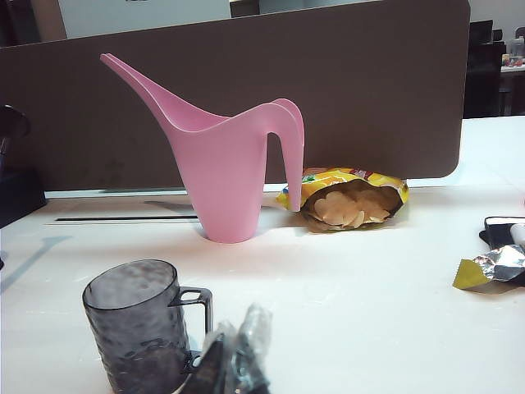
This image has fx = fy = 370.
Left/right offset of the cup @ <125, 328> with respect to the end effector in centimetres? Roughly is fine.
left 10

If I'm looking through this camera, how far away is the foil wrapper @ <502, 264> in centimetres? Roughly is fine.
41

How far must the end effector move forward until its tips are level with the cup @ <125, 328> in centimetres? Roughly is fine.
13

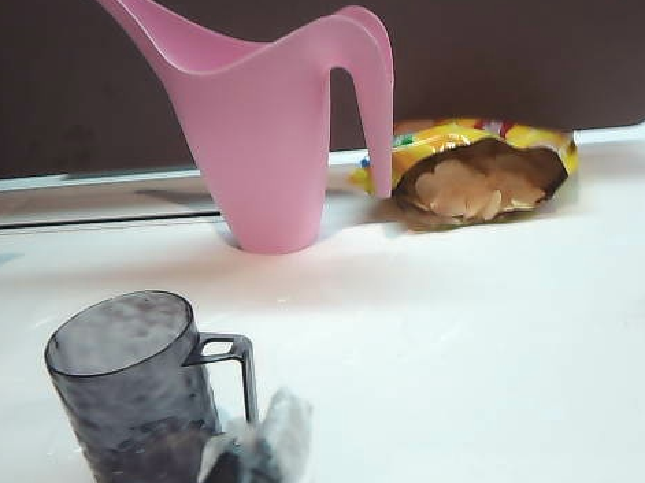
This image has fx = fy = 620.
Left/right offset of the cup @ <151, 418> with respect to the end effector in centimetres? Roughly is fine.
left 7

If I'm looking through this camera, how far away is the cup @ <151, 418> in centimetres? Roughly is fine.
31

